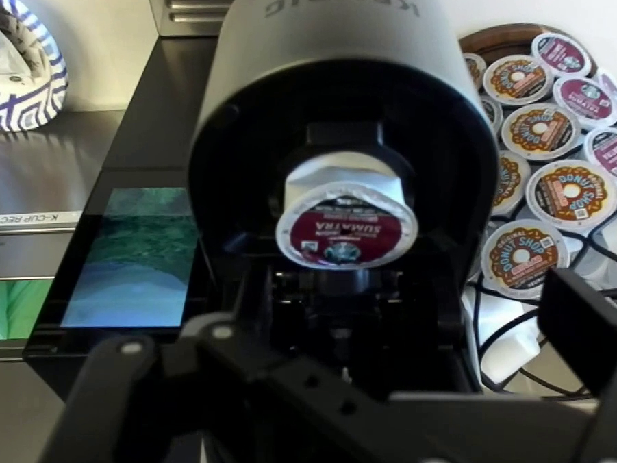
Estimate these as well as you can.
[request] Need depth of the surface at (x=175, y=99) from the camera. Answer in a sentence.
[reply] The distance between the lens and the surface at (x=175, y=99) is 0.356 metres.
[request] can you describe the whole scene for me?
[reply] a keurig machine with its front open sits in the middle, with a dark red-lidded pod in its holder. to the left there's a lit screen and a blue and white patterned bowl or plate, and to the right a bunch of coffee pods are piled up near some black wires. dark gripper parts show along the bottom.
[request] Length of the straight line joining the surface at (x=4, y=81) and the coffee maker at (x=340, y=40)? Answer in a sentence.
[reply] Measured point to point, the surface at (x=4, y=81) and the coffee maker at (x=340, y=40) are 0.455 metres apart.
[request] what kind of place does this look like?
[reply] a coffee station on a counter
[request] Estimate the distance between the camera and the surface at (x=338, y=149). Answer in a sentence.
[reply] In camera coordinates, the surface at (x=338, y=149) has a depth of 0.175 metres.
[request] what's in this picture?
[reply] a robot's wrist view of an open keurig coffee maker with a sumatra pod in it, next to a pile of other coffee pods.
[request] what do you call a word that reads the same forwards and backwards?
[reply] a palindrome
